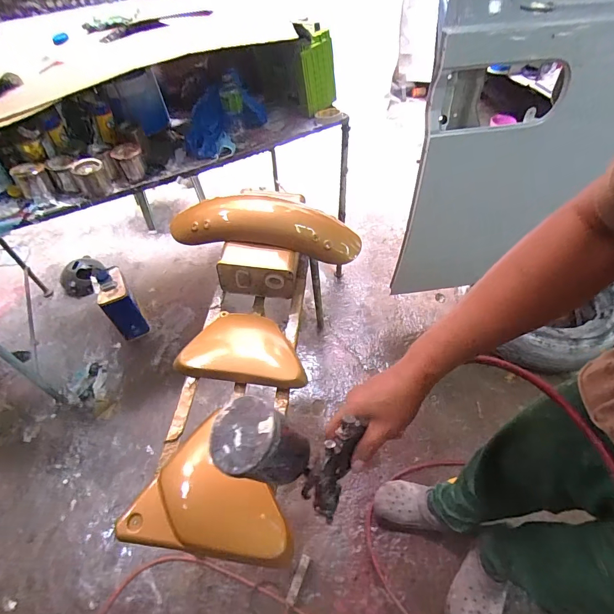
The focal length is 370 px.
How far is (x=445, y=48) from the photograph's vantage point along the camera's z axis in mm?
771

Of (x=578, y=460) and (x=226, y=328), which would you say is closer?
(x=578, y=460)

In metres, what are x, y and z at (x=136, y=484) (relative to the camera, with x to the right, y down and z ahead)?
(-0.527, 0.549, 1.145)

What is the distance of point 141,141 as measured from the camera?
1086 millimetres

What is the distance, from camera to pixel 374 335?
1.410 meters

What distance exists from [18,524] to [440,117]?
1.642 m

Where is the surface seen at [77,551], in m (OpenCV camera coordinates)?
(-0.666, 0.710, 1.075)

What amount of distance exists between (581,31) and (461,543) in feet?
4.043

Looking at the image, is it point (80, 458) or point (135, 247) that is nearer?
point (80, 458)

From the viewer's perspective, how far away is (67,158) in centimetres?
89.1

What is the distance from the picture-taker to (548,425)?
557 mm

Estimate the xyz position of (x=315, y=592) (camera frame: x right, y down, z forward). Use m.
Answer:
(0.021, 0.735, 0.954)

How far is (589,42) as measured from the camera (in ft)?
2.665

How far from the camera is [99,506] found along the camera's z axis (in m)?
1.098

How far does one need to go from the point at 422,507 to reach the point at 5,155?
1.424 m

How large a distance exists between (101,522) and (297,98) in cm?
137.6

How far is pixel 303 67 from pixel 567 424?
1058 millimetres

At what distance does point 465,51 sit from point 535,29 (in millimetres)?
142

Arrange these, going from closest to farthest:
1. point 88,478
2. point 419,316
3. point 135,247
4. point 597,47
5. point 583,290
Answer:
1. point 583,290
2. point 597,47
3. point 88,478
4. point 419,316
5. point 135,247

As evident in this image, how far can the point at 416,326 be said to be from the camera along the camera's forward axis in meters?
1.423

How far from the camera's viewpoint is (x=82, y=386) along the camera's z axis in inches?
52.59

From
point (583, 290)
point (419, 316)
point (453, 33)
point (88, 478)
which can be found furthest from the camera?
point (419, 316)

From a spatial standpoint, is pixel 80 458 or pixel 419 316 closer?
pixel 80 458
